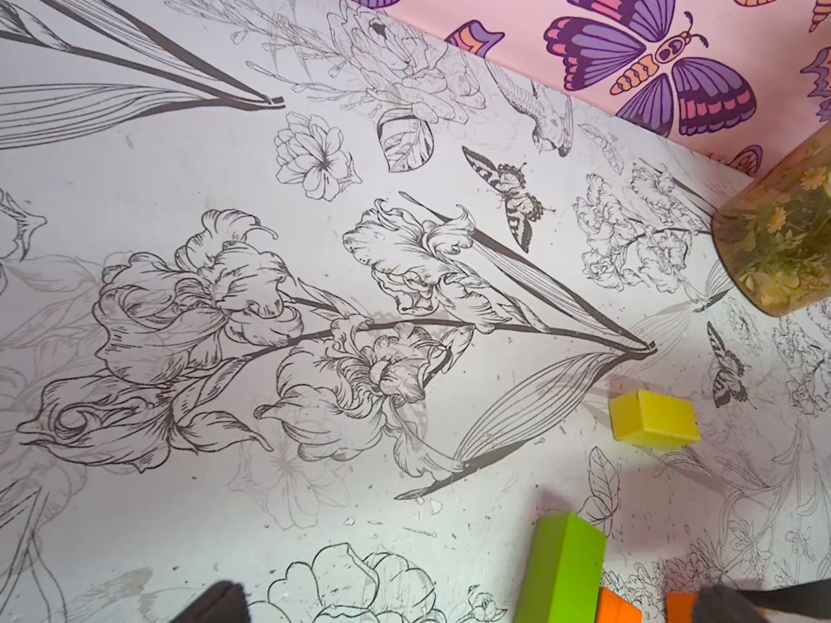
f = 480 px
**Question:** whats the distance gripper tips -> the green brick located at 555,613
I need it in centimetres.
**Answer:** 17 centimetres

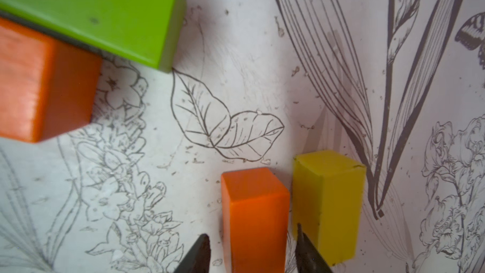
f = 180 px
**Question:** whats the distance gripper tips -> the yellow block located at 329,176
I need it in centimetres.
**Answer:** 5 centimetres

